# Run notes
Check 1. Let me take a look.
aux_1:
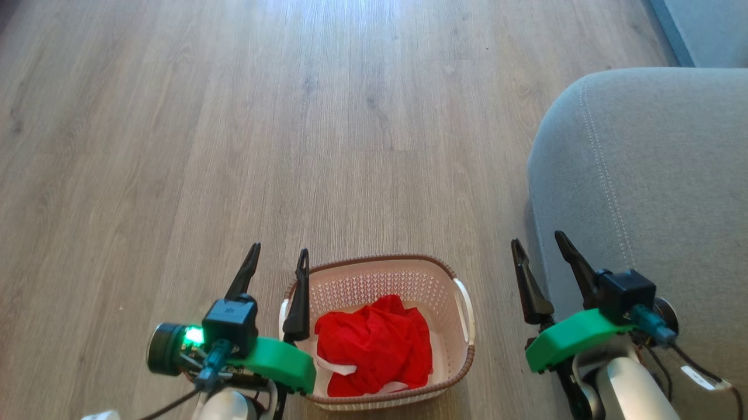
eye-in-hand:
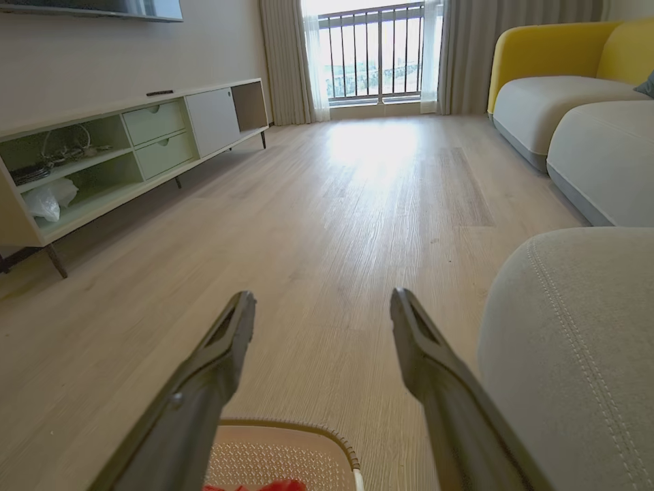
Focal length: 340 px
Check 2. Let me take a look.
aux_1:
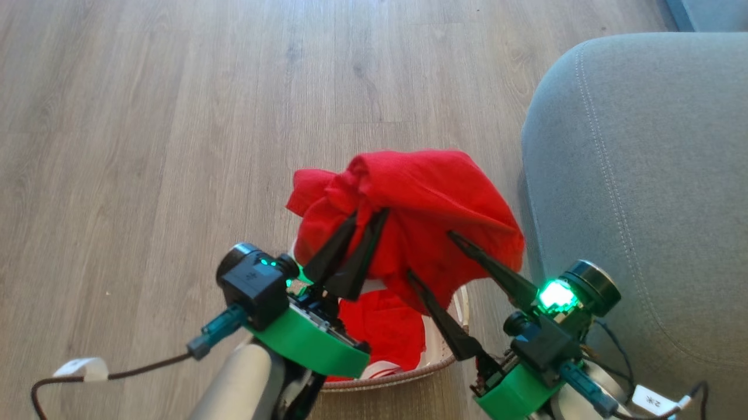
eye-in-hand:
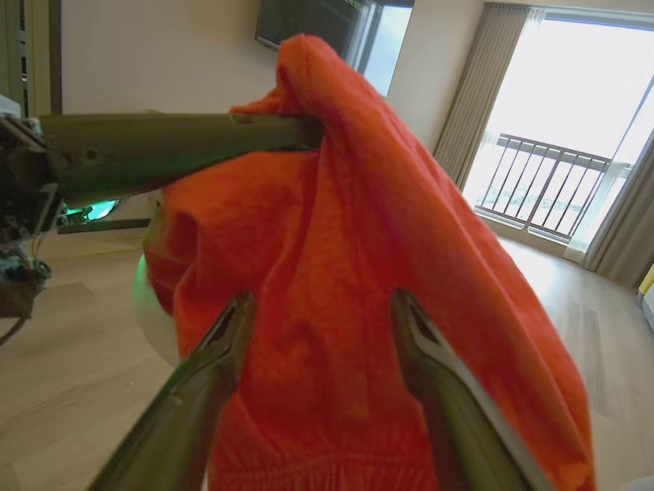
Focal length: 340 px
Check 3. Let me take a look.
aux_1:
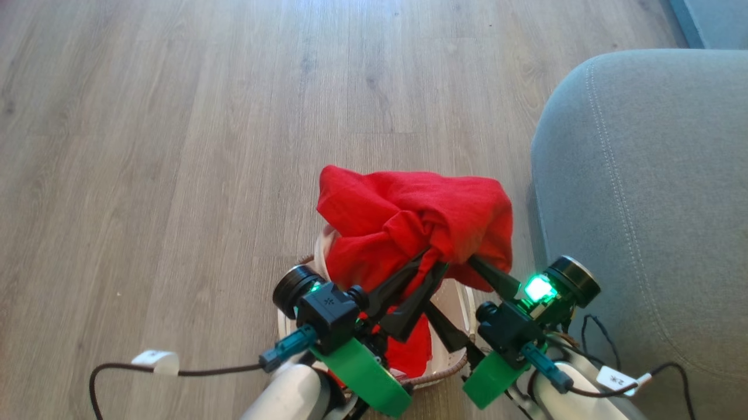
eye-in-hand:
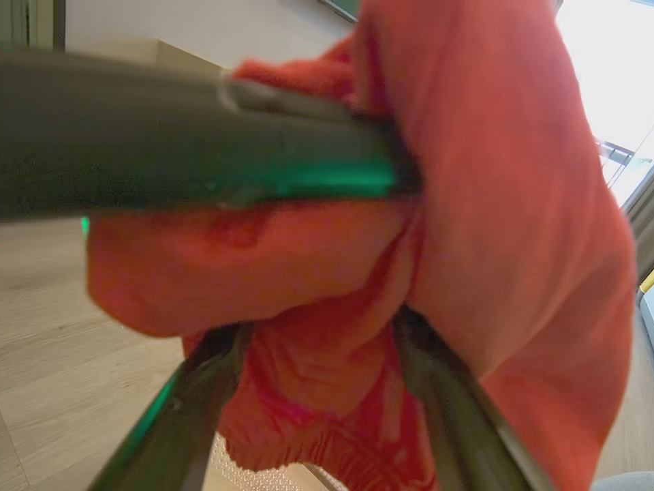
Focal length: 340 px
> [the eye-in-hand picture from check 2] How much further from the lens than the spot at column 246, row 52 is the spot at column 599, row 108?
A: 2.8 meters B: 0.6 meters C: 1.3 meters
C
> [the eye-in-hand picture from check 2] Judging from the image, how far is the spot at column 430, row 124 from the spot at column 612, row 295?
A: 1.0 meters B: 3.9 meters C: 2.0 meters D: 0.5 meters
C
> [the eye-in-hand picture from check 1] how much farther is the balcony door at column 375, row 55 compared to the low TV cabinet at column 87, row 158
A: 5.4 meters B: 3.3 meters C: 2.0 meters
C
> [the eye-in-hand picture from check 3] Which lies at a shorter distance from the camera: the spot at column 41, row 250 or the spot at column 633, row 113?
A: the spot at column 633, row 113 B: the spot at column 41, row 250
B
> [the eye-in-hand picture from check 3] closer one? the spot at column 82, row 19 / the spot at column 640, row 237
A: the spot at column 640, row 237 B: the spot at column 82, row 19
B
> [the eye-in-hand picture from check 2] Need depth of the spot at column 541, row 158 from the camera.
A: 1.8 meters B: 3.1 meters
B
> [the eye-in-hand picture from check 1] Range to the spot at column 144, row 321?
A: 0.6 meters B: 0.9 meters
B
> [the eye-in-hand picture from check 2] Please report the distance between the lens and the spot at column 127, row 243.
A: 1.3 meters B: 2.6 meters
A
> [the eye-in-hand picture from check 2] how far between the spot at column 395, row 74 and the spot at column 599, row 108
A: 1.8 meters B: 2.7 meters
A
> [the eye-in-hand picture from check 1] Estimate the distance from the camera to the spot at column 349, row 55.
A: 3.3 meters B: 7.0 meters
A
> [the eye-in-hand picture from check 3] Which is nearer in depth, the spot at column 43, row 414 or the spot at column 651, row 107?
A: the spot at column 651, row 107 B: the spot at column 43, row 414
B
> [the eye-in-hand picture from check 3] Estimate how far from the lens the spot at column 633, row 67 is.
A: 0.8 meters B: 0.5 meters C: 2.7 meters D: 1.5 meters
C
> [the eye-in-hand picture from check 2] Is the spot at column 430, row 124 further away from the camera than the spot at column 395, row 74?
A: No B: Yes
B
